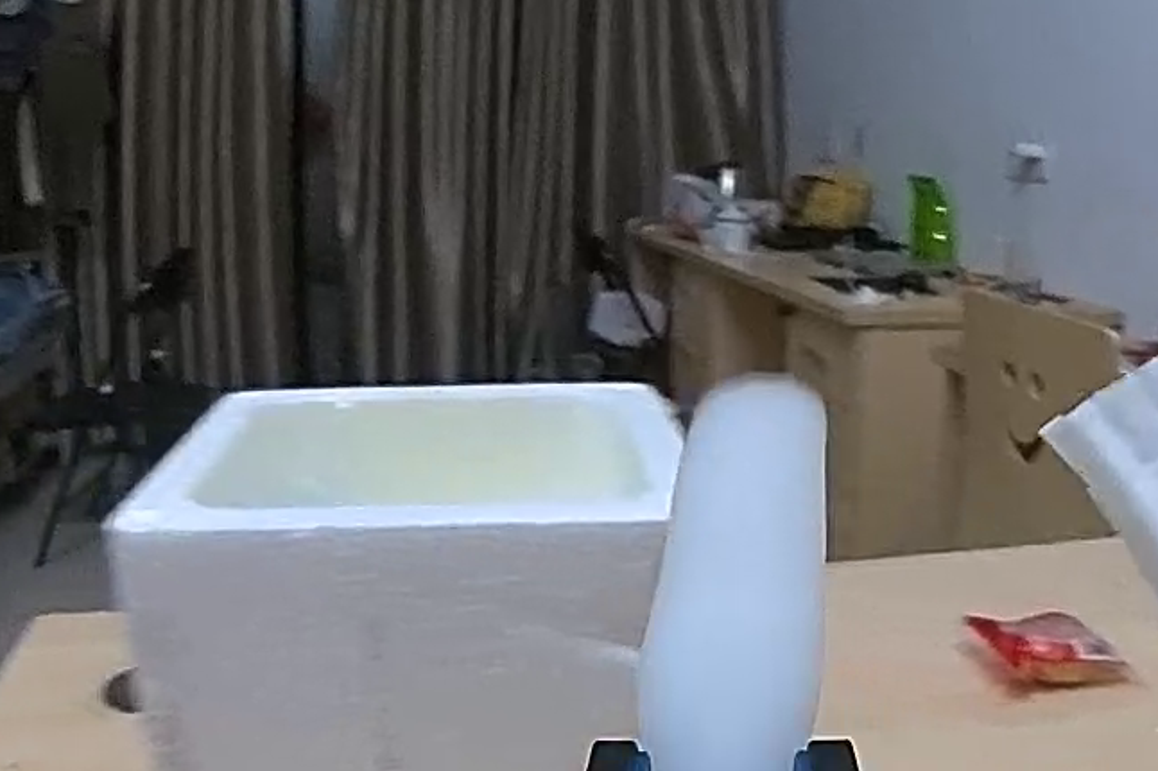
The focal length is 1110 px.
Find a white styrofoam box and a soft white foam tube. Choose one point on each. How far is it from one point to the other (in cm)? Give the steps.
White styrofoam box: at (384, 603), depth ~ 28.9 cm
Soft white foam tube: at (732, 644), depth ~ 13.1 cm
Offset across the image ~ 9.2 cm
Depth offset = 28.9 - 13.1 = 15.8 cm
Straight-line distance = sqrt(offset across the image**2 + depth offset**2) = sqrt(9.2**2 + 15.8**2) = 18.3 cm
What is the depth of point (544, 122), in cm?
348.6
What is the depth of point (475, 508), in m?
0.297
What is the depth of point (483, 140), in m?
3.448
